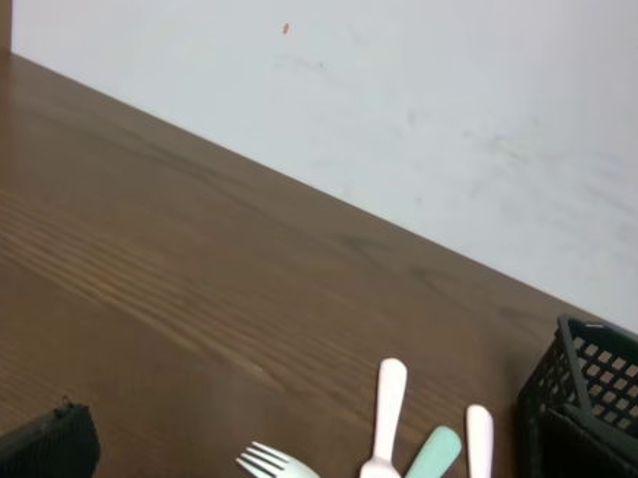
**Question:** How far apart are the fingertips and the black basket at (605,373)? Answer in metres.
**Answer:** 0.377 m

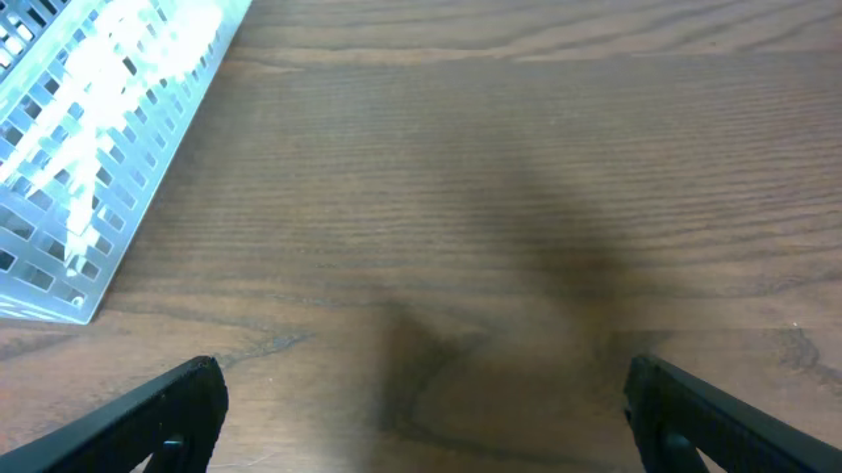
**Question:** How far apart are the fingertips and the white basket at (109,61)? Answer in metres.
**Answer:** 0.213 m

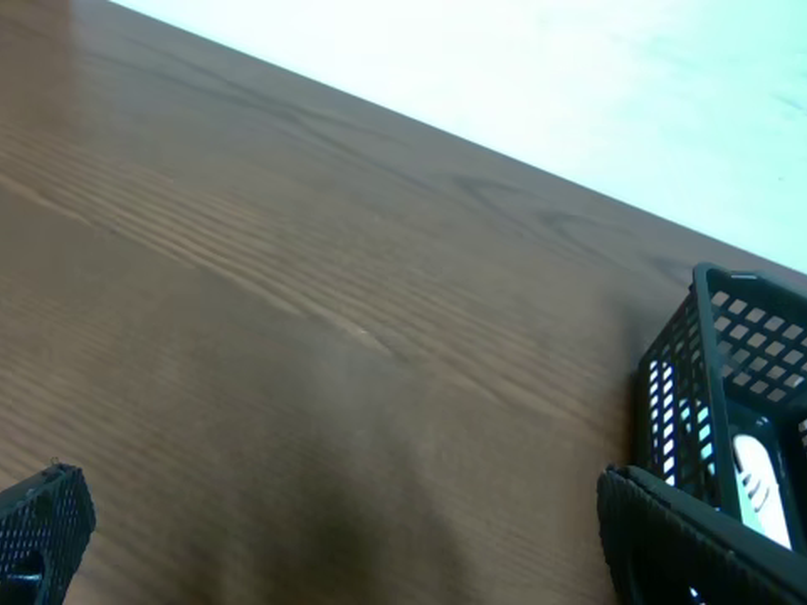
**Question:** How far apart are the fingertips and the dark basket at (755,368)? Answer in metres.
**Answer:** 0.391 m

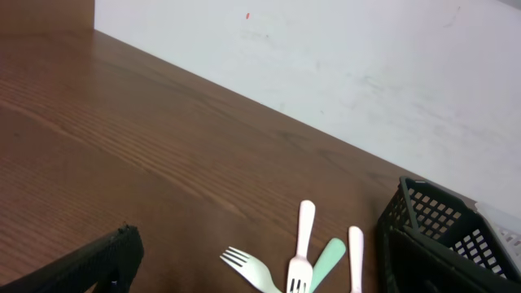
**Question:** How far apart are the fingertips and the black basket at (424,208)? Answer in metres.
**Answer:** 0.372 m

